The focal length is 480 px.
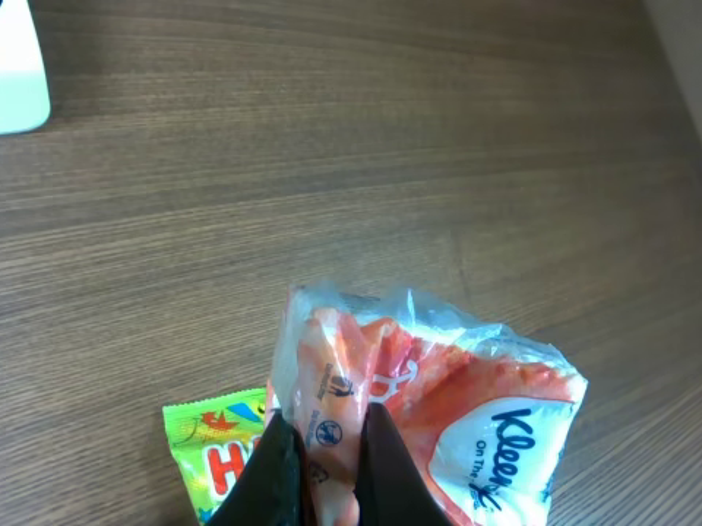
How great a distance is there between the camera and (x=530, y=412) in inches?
4.05

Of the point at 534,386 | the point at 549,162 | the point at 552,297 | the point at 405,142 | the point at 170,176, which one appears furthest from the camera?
the point at 549,162

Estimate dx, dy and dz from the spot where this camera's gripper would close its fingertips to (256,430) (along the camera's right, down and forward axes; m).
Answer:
(-0.048, 0.060, 0.168)

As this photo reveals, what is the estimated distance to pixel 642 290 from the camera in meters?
0.498

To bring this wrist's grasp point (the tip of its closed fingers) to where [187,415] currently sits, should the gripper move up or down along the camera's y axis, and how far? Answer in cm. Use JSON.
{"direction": "down", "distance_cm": 5.1}

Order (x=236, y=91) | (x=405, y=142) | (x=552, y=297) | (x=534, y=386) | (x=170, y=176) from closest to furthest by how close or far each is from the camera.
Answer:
(x=534, y=386) → (x=170, y=176) → (x=236, y=91) → (x=405, y=142) → (x=552, y=297)

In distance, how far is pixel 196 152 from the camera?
11.86 inches

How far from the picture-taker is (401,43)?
0.413 metres

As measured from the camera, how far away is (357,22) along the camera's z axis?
394mm

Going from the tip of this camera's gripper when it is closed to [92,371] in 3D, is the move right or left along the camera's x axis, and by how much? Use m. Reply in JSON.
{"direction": "left", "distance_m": 0.132}

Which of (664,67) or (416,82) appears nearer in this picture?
(416,82)

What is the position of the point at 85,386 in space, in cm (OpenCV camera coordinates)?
(-13.9, 6.5, 24.2)

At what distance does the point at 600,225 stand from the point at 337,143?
0.985ft

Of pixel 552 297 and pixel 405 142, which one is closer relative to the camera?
pixel 405 142

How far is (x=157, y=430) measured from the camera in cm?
25.3

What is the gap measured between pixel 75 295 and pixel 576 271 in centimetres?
41.6

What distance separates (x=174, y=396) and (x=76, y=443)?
5.2 cm

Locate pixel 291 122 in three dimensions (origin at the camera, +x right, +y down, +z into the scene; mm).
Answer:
(-43, -102, 341)

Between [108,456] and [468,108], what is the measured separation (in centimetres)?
38.8

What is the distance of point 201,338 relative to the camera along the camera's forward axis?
0.276 meters

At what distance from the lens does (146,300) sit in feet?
0.874

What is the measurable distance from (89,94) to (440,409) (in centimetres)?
28.1

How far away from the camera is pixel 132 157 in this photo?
0.922 feet

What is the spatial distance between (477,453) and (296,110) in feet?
0.964

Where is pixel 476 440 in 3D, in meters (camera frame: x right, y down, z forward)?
(0.027, 0.039, 0.104)

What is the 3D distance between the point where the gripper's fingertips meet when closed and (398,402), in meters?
0.018

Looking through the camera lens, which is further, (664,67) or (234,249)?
(664,67)
